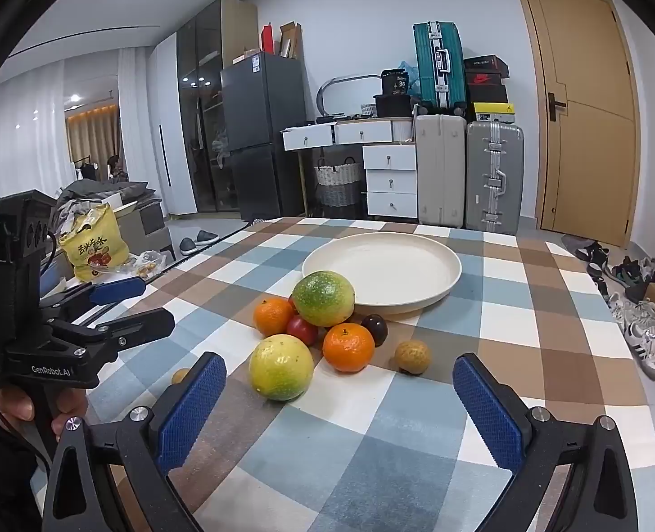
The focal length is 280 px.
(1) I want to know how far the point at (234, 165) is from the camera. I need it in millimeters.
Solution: Roughly 2532 mm from the viewpoint.
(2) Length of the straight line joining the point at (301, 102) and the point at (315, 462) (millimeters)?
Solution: The distance is about 2785 mm.
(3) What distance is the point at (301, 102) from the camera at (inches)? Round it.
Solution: About 92 in from the camera.
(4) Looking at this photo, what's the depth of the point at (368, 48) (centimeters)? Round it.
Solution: About 184 cm from the camera.
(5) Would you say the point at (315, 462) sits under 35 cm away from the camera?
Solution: yes
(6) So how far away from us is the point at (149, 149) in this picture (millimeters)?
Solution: I'd estimate 3124 mm.
